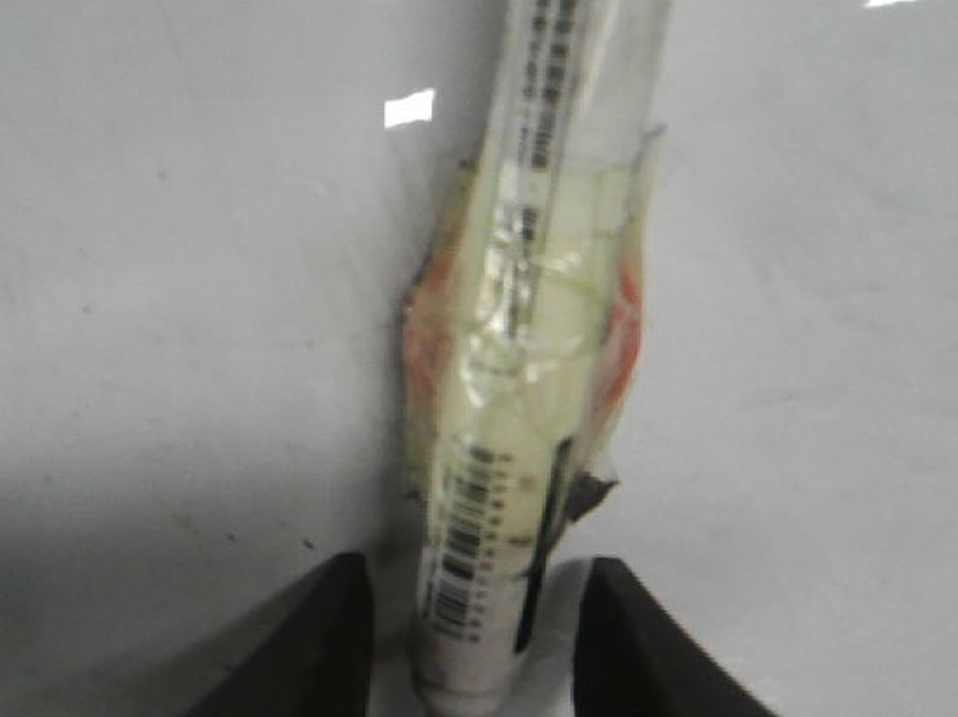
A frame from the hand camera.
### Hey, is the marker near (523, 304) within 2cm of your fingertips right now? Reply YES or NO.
NO

